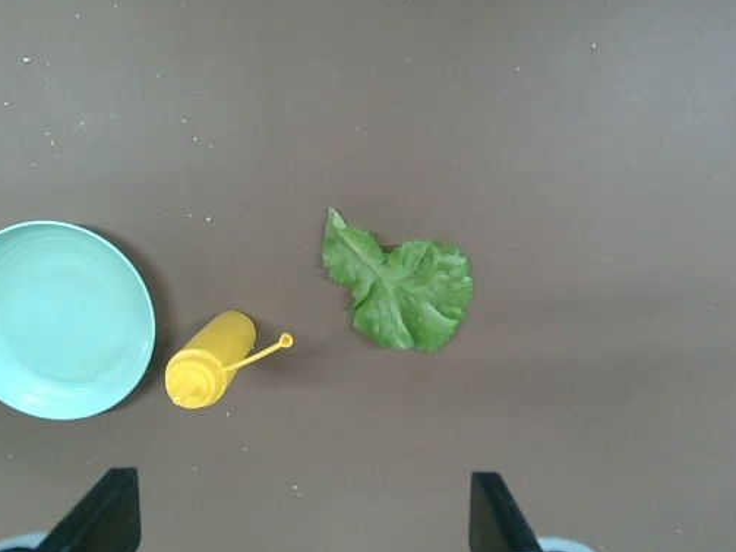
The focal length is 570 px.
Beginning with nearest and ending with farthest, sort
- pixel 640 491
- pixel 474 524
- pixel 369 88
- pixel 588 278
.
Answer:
pixel 474 524
pixel 369 88
pixel 588 278
pixel 640 491

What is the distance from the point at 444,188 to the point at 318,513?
0.37 meters

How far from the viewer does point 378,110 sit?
53.8 cm

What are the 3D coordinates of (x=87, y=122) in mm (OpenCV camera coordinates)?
(-269, -147, 530)

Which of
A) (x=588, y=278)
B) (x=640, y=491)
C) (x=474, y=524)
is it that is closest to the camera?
(x=474, y=524)

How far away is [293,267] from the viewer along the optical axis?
0.56 metres

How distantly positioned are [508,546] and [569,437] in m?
0.53

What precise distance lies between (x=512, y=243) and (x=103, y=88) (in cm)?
42.1

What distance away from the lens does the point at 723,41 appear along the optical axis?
53.9 cm

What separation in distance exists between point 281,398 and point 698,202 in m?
0.46

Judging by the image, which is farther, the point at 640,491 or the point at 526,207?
the point at 640,491

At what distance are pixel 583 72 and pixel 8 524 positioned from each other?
0.75 metres

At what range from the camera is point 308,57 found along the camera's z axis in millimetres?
528

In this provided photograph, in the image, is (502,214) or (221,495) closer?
(502,214)

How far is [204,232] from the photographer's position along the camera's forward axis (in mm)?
551

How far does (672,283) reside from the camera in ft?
1.89

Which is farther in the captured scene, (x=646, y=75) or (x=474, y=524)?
(x=646, y=75)

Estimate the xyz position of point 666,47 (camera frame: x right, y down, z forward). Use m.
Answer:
(0.280, -0.214, 0.538)

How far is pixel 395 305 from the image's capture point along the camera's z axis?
0.56 metres

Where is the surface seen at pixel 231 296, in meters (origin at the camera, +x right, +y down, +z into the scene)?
(-0.136, 0.020, 0.562)

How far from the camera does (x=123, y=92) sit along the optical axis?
0.53 m

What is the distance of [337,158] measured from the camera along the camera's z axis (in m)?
0.54
